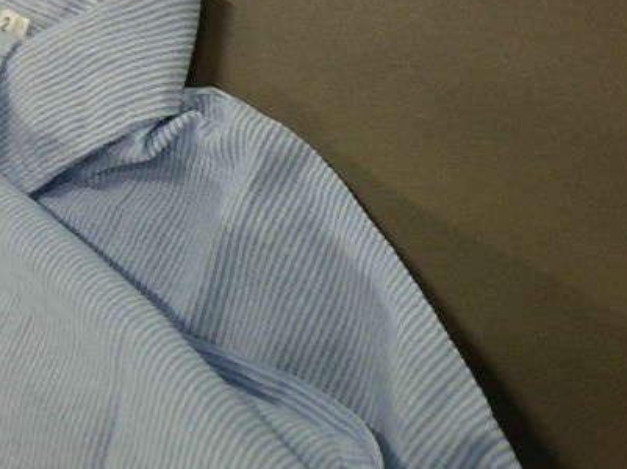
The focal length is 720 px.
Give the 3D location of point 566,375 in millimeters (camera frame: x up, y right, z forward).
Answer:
(-37, 67, 188)

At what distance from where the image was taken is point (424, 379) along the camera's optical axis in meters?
0.182

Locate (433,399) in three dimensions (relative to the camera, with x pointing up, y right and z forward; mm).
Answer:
(-41, 30, 178)

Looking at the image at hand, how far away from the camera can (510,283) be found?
0.196 meters

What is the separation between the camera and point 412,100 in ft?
0.703

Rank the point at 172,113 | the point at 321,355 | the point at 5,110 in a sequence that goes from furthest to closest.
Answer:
the point at 5,110
the point at 172,113
the point at 321,355

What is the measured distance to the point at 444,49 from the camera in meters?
0.211

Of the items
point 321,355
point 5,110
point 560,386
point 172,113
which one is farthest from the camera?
point 5,110

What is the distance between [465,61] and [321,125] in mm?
48

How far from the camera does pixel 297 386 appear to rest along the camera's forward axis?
7.99 inches

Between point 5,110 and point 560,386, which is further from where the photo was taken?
point 5,110

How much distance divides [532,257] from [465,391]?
4.3 cm

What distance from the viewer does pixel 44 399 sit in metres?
0.235

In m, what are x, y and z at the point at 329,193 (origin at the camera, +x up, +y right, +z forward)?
(0.013, 0.005, 0.220)

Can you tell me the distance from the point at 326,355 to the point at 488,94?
0.089 metres

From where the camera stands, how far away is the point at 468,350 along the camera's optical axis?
0.200 m

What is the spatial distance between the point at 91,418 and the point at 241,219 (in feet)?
0.251

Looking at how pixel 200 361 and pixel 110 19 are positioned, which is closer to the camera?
pixel 200 361

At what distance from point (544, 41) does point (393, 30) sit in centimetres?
4.6

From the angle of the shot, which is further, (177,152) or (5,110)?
(5,110)

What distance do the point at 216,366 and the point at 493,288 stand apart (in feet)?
0.279

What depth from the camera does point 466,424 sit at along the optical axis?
6.85 inches

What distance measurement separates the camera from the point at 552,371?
0.189 meters
